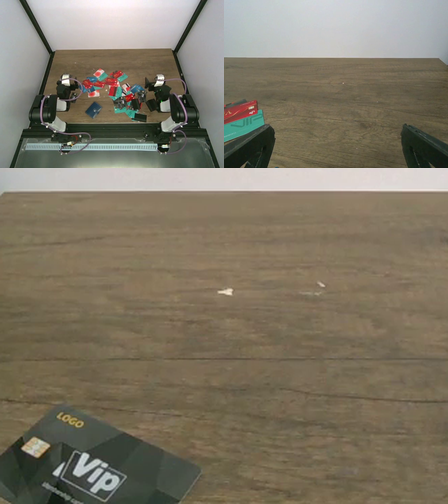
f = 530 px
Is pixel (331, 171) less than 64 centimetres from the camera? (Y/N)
Y

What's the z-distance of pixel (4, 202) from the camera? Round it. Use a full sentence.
Along the camera's viewing axis, pixel (4, 202) is 47 centimetres out.

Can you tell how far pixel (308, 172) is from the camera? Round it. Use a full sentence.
The estimated depth of pixel (308, 172) from the camera is 46 centimetres.

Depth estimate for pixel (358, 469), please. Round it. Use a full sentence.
Pixel (358, 469) sits 23 centimetres from the camera.

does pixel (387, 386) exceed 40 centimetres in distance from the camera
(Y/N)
N

